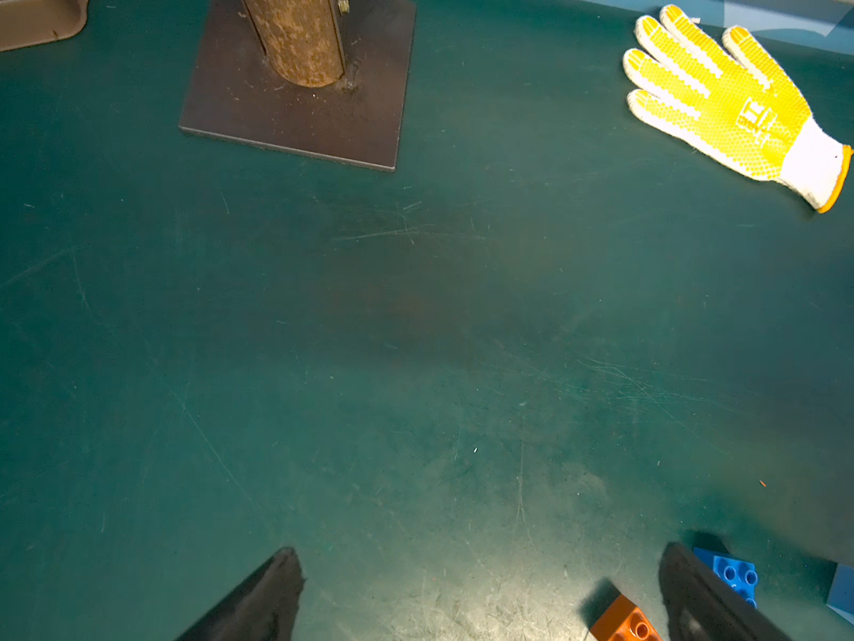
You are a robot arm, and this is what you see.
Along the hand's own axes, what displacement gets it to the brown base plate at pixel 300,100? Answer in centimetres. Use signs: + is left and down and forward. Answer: [+13.3, -11.5, +24.8]
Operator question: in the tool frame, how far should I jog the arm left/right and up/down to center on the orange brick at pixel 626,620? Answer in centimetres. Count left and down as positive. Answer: [-8.9, +15.5]
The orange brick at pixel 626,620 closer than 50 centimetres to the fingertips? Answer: Yes
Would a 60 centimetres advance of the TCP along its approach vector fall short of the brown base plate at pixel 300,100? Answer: No
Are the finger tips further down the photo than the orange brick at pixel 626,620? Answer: No
